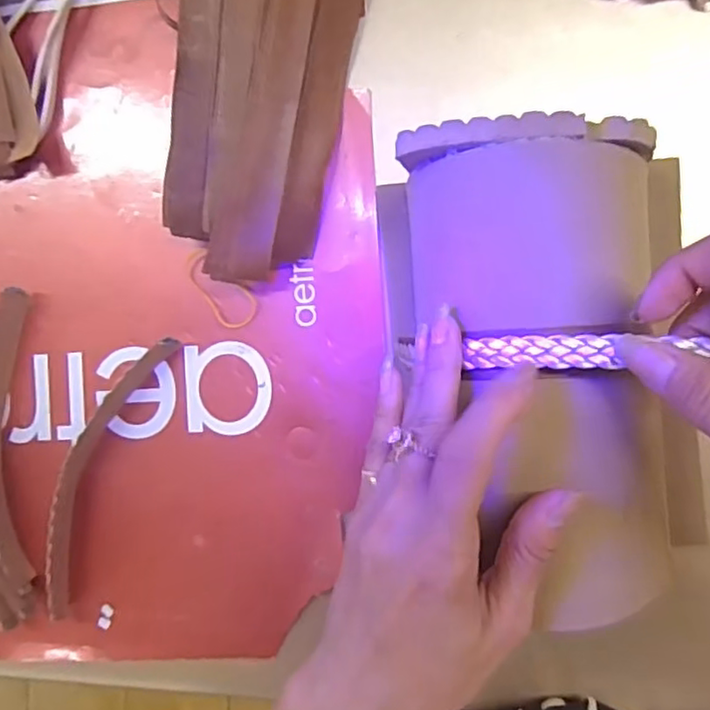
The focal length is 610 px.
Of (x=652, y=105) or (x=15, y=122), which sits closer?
(x=652, y=105)

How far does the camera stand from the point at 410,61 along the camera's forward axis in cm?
34.6

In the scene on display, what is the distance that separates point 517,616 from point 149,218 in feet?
0.98

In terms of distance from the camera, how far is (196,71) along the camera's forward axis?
0.33 m

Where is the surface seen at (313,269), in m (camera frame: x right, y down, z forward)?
(-0.023, -0.053, 0.363)

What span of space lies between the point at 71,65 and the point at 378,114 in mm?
200

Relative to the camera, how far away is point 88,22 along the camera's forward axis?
0.38m

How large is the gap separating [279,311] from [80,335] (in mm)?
129

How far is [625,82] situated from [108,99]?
310 millimetres

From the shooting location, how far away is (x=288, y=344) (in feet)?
1.21

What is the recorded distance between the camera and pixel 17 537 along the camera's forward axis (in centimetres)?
41.2

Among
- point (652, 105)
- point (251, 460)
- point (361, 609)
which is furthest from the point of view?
point (251, 460)

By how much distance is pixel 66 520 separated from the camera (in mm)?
402

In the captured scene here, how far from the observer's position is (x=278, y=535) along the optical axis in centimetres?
38.1

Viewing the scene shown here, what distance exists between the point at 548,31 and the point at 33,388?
379 mm

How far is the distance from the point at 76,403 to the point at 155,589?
124 millimetres

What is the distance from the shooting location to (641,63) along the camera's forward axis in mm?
319

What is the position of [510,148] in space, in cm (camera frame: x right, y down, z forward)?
(6.1, -8.2, 22.9)

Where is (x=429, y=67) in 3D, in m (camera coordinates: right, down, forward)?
(0.045, -0.171, 0.344)

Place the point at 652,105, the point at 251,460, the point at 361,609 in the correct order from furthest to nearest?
the point at 251,460 → the point at 652,105 → the point at 361,609

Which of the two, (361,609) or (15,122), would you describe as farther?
(15,122)

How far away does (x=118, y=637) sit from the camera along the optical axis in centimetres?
40.6

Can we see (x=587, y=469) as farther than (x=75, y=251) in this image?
No
